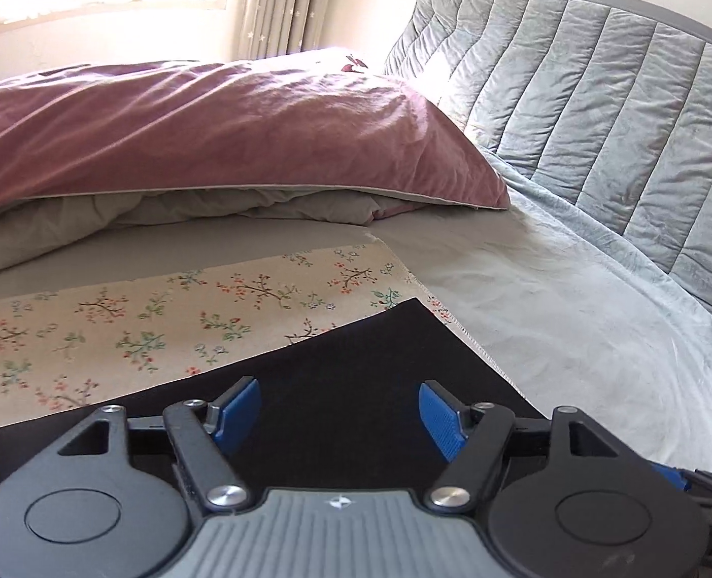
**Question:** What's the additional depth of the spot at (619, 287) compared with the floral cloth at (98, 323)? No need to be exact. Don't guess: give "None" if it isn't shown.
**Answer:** Around 28 centimetres deeper.

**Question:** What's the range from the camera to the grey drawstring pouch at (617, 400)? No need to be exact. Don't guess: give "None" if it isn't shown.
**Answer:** None

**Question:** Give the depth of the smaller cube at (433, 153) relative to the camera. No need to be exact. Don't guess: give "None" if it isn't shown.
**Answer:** None

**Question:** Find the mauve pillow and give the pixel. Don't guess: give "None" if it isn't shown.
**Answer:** (199, 135)

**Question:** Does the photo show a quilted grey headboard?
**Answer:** yes

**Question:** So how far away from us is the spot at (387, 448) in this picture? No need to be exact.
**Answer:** Depth: 24 centimetres.

